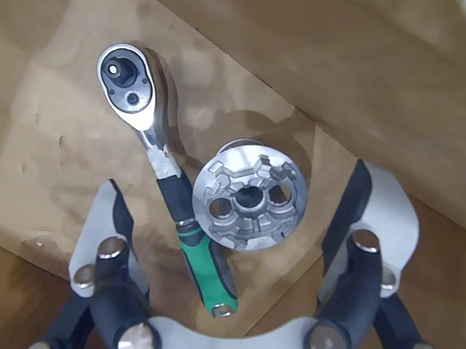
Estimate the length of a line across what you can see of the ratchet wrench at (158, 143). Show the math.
True size ≈ 20.0 cm
Opposite edges: (116, 44), (230, 314)
Size in pixels = sqrt((230 - 116)^2 + (314 - 44)^2) = 293 px
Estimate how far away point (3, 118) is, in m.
0.161
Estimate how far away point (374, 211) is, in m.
0.087
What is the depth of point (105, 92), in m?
0.139
